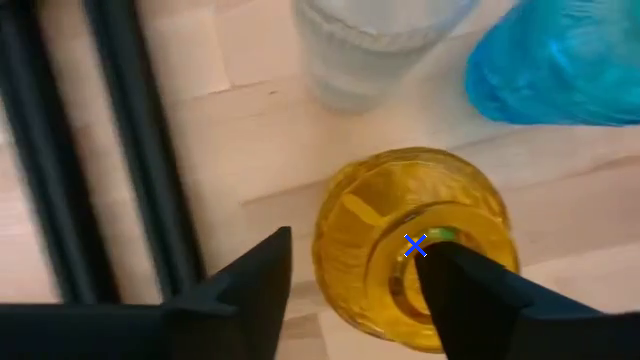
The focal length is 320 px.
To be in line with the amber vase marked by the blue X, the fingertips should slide 2 cm right.
